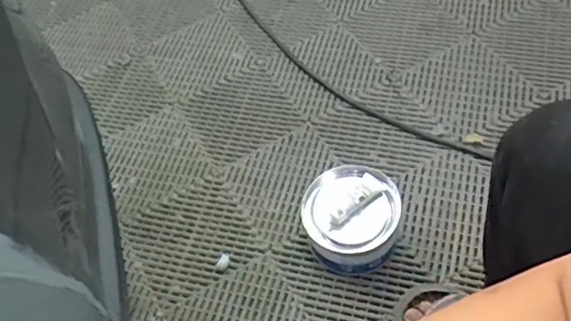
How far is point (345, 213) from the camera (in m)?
0.922
